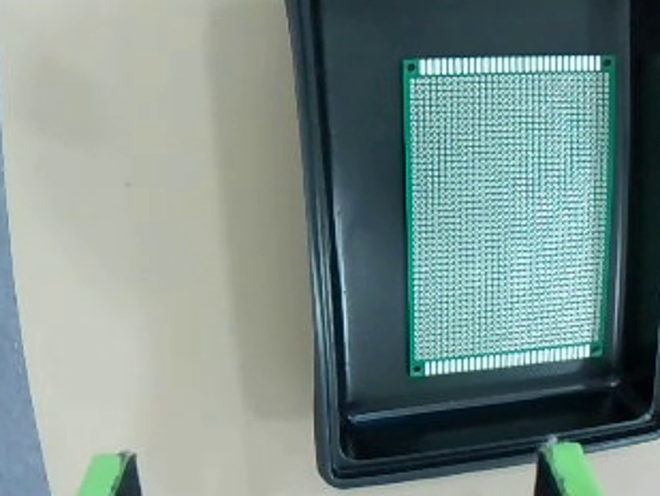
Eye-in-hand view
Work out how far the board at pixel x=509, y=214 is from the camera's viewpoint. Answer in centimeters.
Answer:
That's 28.1 centimeters.
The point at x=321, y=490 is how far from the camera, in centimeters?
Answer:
Somewhere near 30.9 centimeters.
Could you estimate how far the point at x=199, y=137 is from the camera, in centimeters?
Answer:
I'd estimate 26.3 centimeters.
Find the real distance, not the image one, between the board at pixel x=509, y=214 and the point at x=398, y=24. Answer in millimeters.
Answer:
roughly 81 millimeters
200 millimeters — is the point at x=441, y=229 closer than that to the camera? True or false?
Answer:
False
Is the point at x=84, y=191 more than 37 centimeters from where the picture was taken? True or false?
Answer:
False
